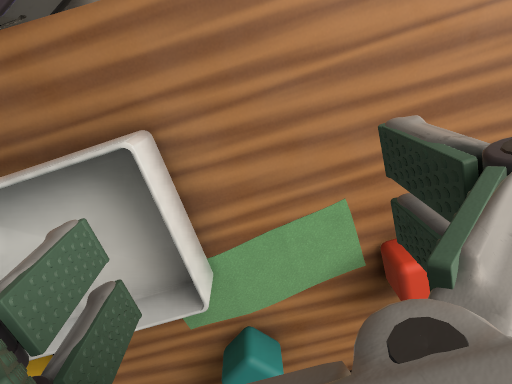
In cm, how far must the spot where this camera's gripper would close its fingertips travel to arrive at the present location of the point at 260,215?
18.0

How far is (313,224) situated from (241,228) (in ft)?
0.23

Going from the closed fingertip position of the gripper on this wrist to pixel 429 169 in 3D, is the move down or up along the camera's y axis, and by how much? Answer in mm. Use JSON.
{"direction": "up", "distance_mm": 21}

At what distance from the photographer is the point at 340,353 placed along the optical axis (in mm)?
378

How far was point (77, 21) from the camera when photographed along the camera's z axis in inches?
9.56

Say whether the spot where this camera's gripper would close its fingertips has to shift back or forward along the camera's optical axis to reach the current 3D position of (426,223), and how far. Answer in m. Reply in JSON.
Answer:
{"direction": "back", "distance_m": 0.024}

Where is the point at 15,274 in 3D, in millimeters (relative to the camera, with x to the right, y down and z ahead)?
(-68, 23, 92)

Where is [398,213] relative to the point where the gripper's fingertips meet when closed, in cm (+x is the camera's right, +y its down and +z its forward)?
(5.7, -0.7, -0.7)

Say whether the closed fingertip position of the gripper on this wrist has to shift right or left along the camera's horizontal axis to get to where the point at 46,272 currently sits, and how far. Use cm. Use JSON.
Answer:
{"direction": "left", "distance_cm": 5.9}

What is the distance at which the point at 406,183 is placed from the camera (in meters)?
0.10

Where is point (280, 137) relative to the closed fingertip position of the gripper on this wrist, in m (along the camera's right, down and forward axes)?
(0.025, -0.062, 0.152)

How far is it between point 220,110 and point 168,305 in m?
0.19

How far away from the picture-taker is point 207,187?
29.6cm

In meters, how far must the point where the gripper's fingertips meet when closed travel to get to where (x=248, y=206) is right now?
0.18

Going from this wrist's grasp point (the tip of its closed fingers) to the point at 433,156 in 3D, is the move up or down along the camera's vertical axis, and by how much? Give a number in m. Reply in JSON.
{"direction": "up", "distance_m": 0.024}

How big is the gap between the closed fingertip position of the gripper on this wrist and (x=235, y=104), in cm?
16.6

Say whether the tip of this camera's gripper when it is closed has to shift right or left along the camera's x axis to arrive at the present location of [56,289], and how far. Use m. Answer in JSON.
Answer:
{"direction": "left", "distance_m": 0.057}

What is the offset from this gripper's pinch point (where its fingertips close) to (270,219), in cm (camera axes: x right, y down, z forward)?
(1.7, 1.1, 18.2)

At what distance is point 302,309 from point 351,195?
13.9cm

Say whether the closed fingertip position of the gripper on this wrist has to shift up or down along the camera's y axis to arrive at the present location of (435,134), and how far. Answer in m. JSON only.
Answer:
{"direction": "up", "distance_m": 0.030}
